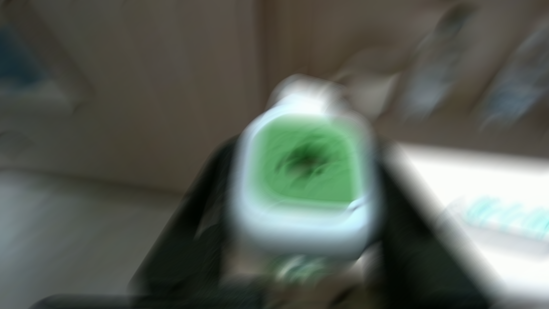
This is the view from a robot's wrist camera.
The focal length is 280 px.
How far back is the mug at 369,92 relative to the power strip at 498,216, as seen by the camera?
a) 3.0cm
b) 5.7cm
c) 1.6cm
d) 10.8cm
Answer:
d
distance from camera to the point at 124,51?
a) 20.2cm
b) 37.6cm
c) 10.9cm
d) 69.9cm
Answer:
d
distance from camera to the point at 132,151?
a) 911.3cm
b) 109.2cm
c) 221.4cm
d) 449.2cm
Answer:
b
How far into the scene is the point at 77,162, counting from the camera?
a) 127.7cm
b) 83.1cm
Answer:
a
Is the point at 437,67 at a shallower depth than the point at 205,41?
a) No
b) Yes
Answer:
b
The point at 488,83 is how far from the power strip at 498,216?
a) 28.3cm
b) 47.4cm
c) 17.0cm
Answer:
a
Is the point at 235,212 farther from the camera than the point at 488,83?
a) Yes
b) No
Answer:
b
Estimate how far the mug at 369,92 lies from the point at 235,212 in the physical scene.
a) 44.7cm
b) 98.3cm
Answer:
a
